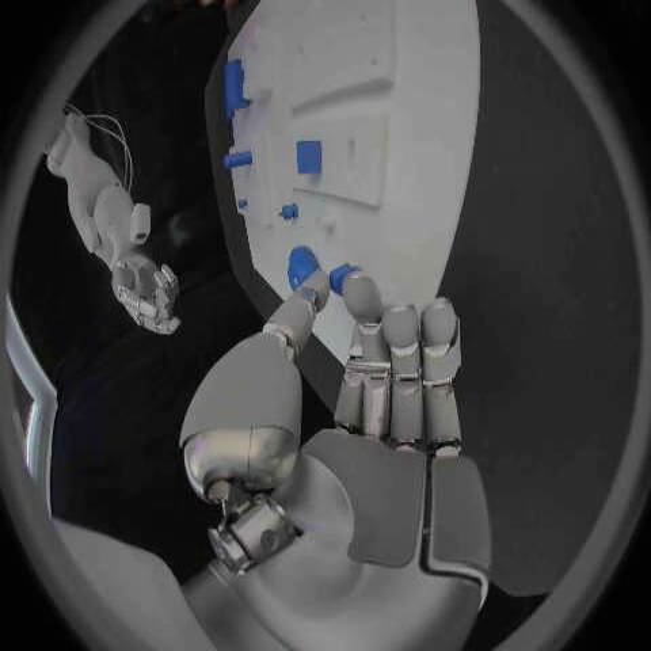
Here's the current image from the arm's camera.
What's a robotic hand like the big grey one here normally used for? Grasping and handling objects
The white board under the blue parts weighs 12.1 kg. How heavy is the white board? 12.1 kg
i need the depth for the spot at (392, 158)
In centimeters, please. 9.5 cm
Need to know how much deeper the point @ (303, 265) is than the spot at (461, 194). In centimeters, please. 12.3 cm
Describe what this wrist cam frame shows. A grey robotic hand reaches toward small blue parts on a white board, with a second robot arm and hand off to the left against a dark background.
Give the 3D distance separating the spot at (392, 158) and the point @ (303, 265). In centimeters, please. 13.0 cm
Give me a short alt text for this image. Robot hand with jointed grey fingers working at a white board with blue parts.
